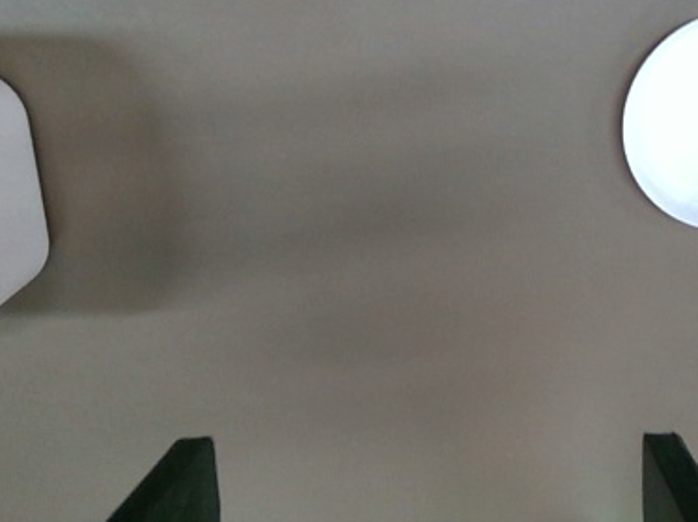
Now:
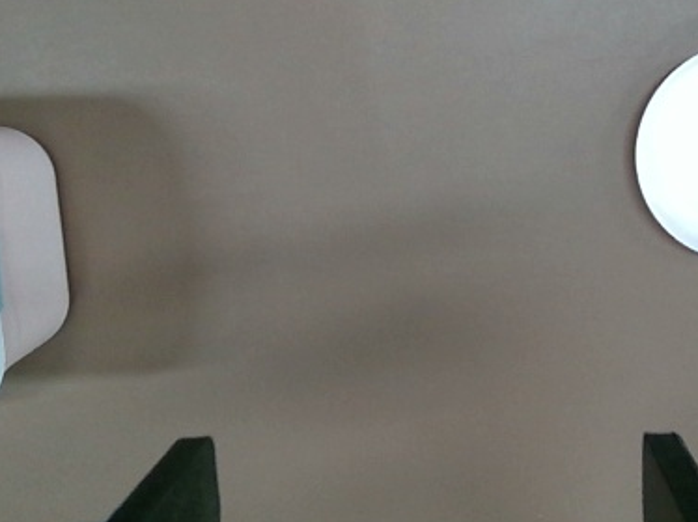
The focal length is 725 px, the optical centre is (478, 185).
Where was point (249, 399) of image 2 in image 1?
[230, 341]
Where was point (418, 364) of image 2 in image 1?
[397, 314]
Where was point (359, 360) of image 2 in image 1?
[339, 308]
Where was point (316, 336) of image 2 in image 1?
[296, 284]
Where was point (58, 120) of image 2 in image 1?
[28, 59]
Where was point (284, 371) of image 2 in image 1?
[265, 316]
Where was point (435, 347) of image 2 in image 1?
[414, 298]
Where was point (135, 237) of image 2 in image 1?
[113, 181]
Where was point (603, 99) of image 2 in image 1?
[594, 61]
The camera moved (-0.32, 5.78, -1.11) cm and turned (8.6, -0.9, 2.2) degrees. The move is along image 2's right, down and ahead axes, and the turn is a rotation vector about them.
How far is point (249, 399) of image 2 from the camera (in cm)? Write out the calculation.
Same point in image 1: (230, 341)
Lens distortion: small
Without the rotation = (230, 341) rotated by (-8.6, 0.9, -2.2) degrees = (240, 468)
Shift in y = 468 - 399 = 69 px
Pixels from centre = 468 - 185 = 283 px
Depth = (focal length * move down - pixels from centre * move ahead) / shift = (725 * 5.78 - 283 * (-1.11)) / 69 = (4190.5 - (-314.13)) / 69 = 4504.63 / 69 = 65.3 cm
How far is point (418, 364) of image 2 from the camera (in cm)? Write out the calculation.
Same point in image 1: (397, 314)
Lens distortion: small
Without the rotation = (397, 314) rotated by (-8.6, 0.9, -2.2) degrees = (413, 433)
Shift in y = 433 - 364 = 69 px
Pixels from centre = 433 - 185 = 248 px
Depth = (focal length * move down - pixels from centre * move ahead) / shift = (725 * 5.78 - 248 * (-1.11)) / 69 = (4190.5 - (-275.28)) / 69 = 4465.78 / 69 = 64.7 cm
